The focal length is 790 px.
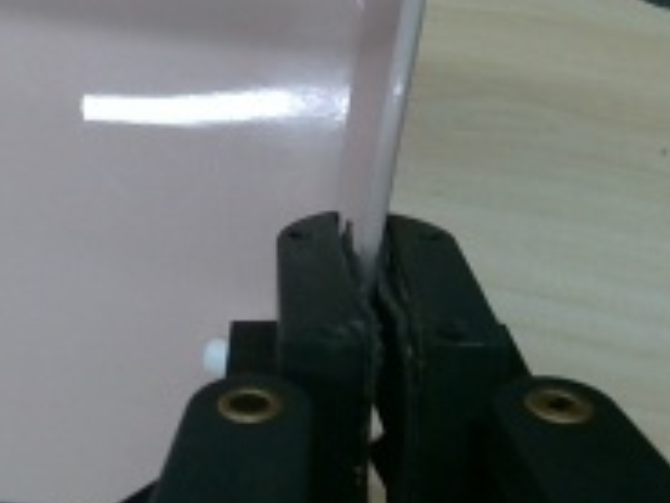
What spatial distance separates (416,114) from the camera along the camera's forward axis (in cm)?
30.2

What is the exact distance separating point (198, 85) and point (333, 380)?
10.7 cm

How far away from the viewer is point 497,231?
28.1 centimetres

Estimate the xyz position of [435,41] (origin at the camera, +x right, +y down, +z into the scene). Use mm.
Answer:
(39, -83, 314)

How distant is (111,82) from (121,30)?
0.011 meters

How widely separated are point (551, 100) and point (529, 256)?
0.208 feet

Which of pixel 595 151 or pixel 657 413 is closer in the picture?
pixel 657 413

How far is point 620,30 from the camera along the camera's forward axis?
305 mm

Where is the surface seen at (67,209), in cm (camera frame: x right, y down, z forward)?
(-6.0, -0.9, 17.5)

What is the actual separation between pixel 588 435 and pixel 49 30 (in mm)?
151

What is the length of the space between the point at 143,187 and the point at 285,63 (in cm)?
4.1

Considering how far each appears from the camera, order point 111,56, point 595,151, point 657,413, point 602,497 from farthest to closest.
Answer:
point 595,151, point 657,413, point 111,56, point 602,497

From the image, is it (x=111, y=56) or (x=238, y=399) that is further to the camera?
(x=111, y=56)

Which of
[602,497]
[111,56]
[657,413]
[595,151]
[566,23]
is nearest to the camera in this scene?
[602,497]

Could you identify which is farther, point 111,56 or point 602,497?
point 111,56

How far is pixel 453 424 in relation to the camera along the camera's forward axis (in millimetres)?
79

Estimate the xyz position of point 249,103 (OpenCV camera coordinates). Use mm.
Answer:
(-18, -31, 167)

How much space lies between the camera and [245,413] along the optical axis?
0.234ft

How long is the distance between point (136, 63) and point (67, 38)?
0.71 inches

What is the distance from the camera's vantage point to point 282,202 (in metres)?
0.164

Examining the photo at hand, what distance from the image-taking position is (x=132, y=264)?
0.171 meters

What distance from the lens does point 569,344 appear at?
264 millimetres

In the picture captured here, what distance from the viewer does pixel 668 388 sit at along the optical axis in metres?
0.255
